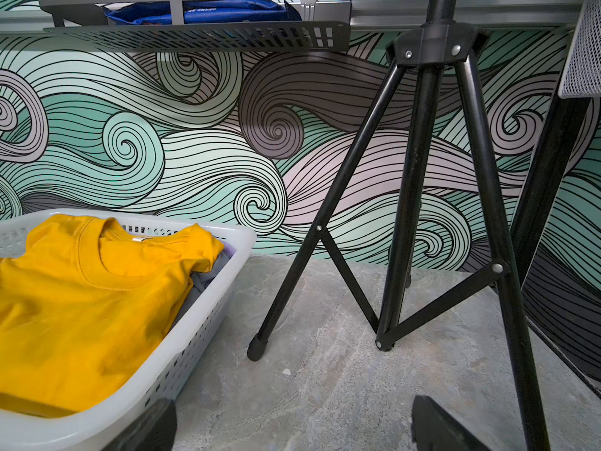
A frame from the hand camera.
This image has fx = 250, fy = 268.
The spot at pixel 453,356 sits 30.1 cm from the camera.
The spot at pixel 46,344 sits 18.3 cm from the camera.
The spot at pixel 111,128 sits 49.5 cm from the camera.
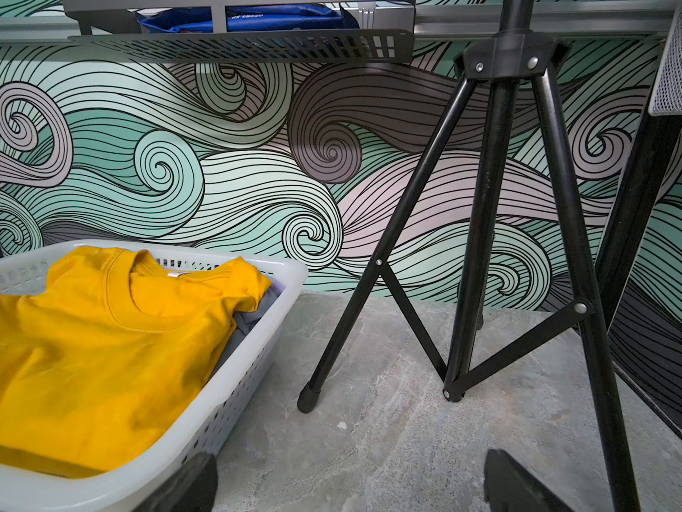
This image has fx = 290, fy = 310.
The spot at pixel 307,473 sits 23.3 cm from the camera.
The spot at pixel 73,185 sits 56.4 cm from the camera.
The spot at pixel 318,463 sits 24.0 cm from the camera.
